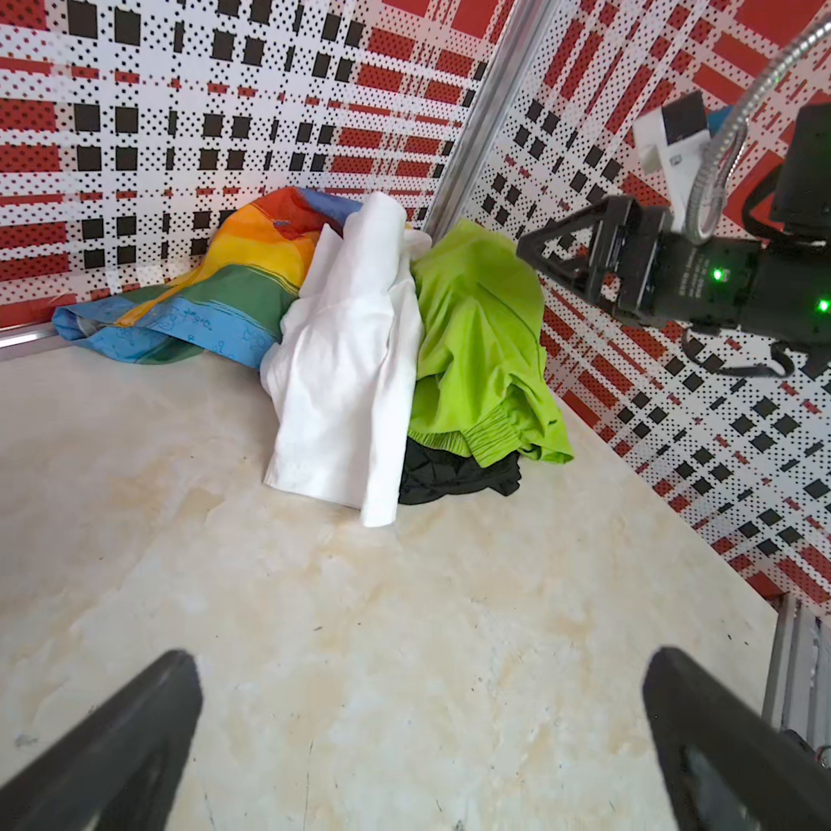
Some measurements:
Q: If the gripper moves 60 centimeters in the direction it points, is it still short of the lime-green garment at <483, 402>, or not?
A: No
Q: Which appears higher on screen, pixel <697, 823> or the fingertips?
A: The fingertips are higher in the image.
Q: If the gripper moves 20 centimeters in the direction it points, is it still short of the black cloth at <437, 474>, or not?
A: Yes
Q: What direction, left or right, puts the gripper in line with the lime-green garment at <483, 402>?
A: The answer is right.
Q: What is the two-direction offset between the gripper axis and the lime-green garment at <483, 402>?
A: It's 6.3 centimeters right and 9.8 centimeters down in the gripper's frame.
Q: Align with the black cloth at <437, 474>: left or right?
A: Looks like right.
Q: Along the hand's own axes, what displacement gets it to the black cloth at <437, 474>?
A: The hand-frame displacement from the fingertips to the black cloth at <437, 474> is 2.3 centimeters right, 18.8 centimeters down and 34.8 centimeters forward.
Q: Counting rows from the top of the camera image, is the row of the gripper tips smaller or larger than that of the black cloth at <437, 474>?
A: The row number is larger for the gripper tips.
